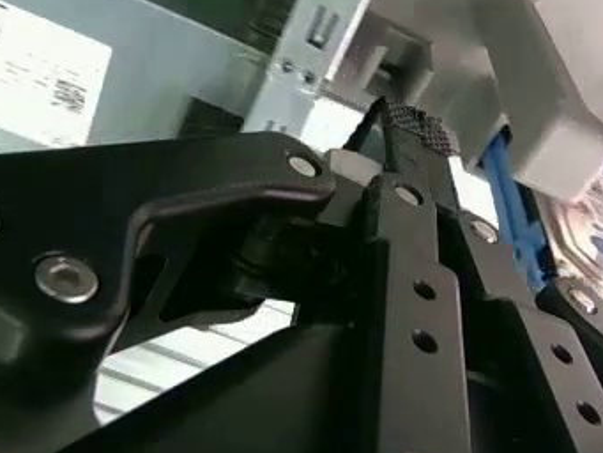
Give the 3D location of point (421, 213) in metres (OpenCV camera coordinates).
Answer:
(0.020, -0.002, 0.118)

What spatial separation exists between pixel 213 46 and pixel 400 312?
5.59 inches

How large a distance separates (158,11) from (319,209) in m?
0.118

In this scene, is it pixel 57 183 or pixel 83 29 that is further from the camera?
pixel 83 29

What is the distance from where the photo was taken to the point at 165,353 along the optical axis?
51.4 cm

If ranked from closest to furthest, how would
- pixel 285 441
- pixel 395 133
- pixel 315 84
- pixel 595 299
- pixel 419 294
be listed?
pixel 285 441, pixel 419 294, pixel 595 299, pixel 395 133, pixel 315 84

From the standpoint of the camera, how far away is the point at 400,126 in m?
0.154

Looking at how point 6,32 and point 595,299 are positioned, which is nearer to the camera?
point 595,299

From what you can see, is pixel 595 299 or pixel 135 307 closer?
pixel 135 307

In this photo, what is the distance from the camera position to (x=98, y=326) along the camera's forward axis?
7.1 cm

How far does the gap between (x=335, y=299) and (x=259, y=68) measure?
118mm

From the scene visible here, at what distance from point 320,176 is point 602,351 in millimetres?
52

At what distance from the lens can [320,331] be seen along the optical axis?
0.090 meters

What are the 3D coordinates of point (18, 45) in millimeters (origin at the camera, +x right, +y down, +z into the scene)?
(-84, -54, 213)

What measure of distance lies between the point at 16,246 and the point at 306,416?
0.035m

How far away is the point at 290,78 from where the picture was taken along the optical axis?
0.196 metres

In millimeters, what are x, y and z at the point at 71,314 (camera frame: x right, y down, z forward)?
(-22, 8, 71)

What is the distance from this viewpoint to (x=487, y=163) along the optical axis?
0.340 metres

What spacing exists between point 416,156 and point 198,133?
3.64 inches

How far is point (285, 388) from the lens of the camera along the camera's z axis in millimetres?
79

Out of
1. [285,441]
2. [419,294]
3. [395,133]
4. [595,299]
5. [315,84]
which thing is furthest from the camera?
[315,84]

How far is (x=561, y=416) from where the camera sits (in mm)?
80

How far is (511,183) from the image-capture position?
0.309 metres
